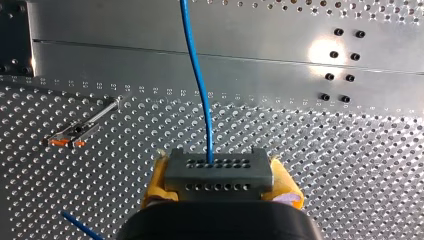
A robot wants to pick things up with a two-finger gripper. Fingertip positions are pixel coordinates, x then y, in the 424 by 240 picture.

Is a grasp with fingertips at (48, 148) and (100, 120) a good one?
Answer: Yes

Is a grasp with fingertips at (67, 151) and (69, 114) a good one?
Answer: Yes

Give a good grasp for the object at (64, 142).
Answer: [[71, 117], [75, 150]]

